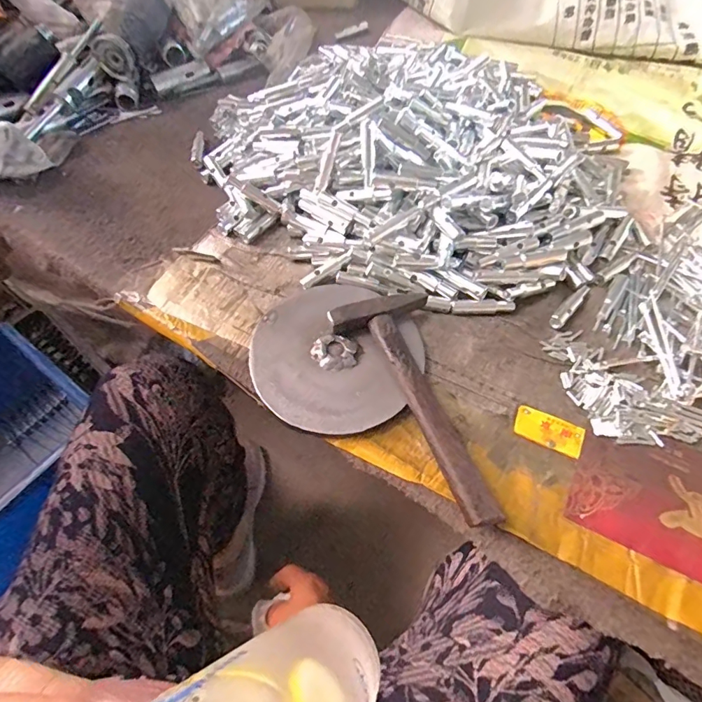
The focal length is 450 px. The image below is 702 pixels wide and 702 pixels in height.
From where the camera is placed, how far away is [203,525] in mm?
457

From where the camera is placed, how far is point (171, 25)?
0.555m

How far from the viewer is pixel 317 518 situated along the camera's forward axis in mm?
819

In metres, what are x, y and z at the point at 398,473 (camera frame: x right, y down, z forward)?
(0.031, 0.081, 0.294)

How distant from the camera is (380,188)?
371mm

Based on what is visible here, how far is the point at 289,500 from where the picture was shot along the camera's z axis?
0.837 metres

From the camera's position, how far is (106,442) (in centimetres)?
41.1

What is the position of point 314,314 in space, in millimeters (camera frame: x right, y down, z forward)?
(-28, -28, 353)

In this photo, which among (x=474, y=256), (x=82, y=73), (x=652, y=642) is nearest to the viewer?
(x=652, y=642)

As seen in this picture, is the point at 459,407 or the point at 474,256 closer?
the point at 459,407

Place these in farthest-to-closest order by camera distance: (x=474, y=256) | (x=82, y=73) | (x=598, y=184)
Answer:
1. (x=82, y=73)
2. (x=598, y=184)
3. (x=474, y=256)

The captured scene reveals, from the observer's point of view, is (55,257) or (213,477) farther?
(213,477)

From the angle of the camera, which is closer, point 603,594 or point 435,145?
point 603,594

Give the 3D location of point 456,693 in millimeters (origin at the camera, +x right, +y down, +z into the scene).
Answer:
(78, 254, 333)

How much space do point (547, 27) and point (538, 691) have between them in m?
0.711

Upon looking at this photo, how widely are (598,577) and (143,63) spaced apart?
0.659 meters

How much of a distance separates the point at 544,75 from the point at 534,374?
1.402ft

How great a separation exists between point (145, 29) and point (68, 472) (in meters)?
0.487

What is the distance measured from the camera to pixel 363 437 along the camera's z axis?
30.9 cm

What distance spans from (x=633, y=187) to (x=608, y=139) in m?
0.073

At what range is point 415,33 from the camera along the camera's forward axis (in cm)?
61.0

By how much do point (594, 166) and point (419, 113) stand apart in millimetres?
192

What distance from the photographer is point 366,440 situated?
0.308 meters
